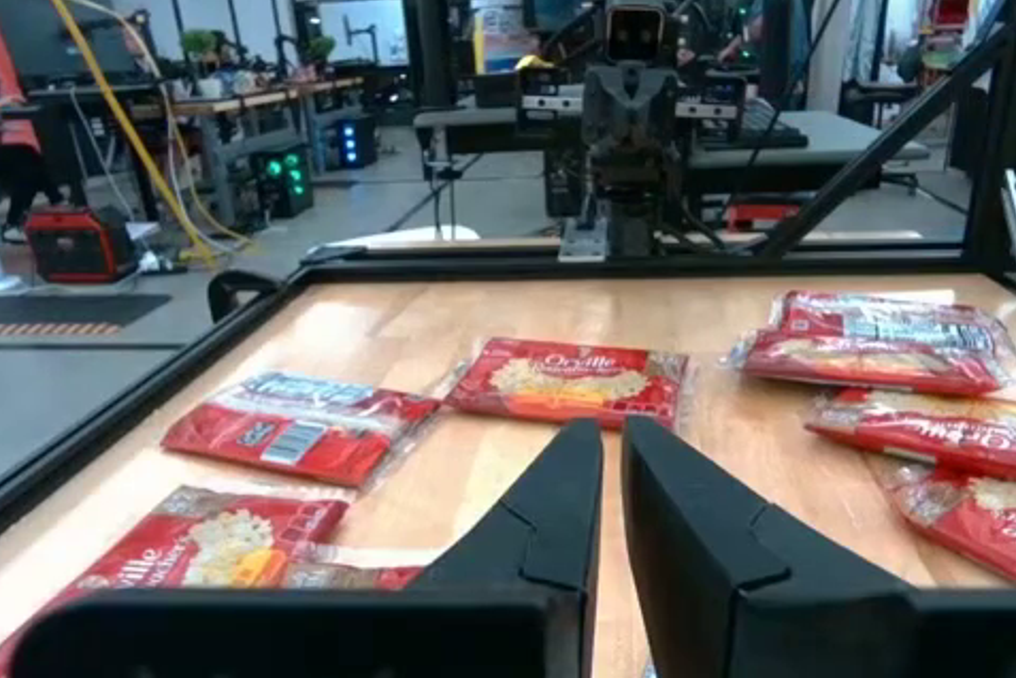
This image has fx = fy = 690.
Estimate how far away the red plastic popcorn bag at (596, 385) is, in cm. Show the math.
Real size: about 15.7 cm
Endpoints: (465, 373), (679, 394)
Apparent size = sqrt((679 - 465)^2 + (394 - 373)^2) = 215 px
Depth = focal length * real size / apparent size = 690 * 15.7 / 215 = 50.4 cm
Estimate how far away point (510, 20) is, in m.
1.29
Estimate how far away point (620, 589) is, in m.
0.32
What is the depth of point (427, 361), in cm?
56.9
